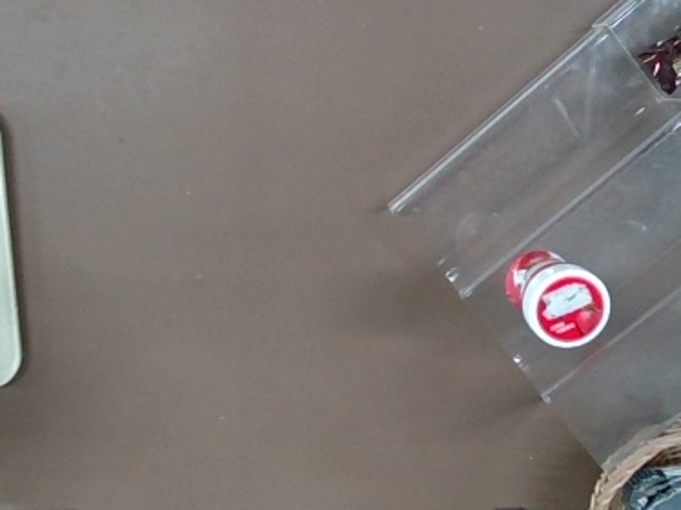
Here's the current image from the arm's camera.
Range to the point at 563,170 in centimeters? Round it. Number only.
59

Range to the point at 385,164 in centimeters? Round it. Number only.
60

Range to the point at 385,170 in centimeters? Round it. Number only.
60

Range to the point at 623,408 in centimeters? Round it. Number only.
60

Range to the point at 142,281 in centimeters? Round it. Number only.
62

